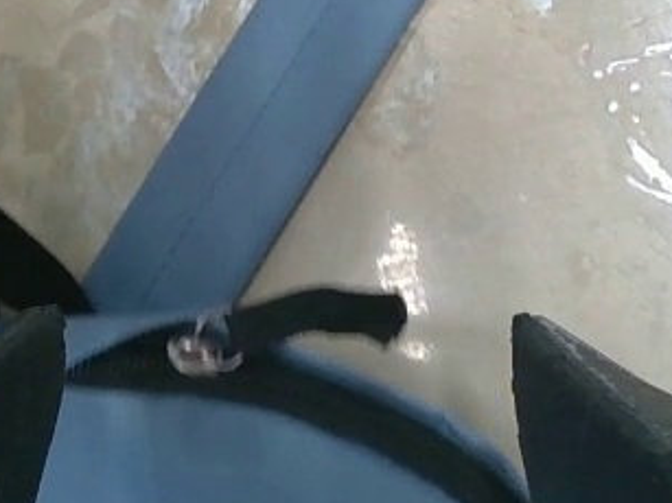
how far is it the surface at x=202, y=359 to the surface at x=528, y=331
Around 81 mm.
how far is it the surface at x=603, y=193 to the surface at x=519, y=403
Around 99 mm.
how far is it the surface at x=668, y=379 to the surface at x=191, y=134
Around 149 mm.
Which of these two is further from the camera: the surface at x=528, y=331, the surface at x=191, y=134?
The surface at x=191, y=134 is more distant.
